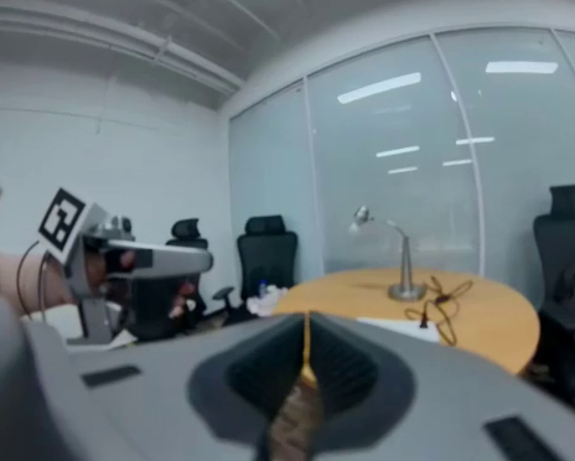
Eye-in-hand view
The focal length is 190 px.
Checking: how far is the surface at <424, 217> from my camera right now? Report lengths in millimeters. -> 952 mm
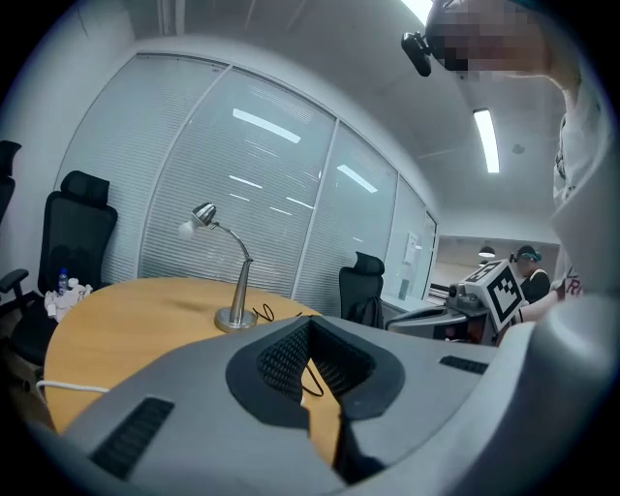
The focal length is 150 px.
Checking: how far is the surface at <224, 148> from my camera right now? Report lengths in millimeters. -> 762 mm
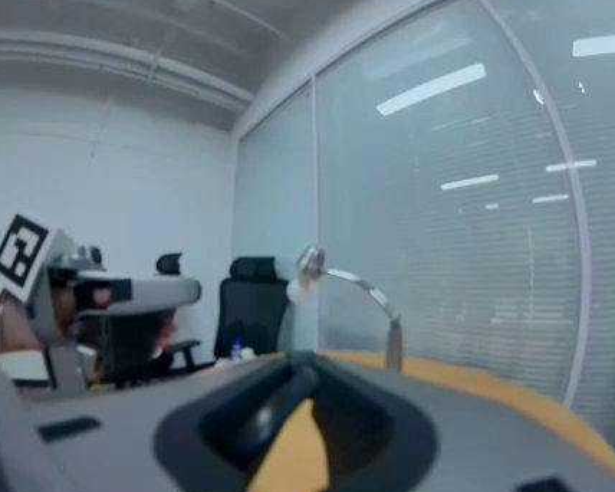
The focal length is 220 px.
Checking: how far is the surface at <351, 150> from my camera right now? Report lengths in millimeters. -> 1034 mm
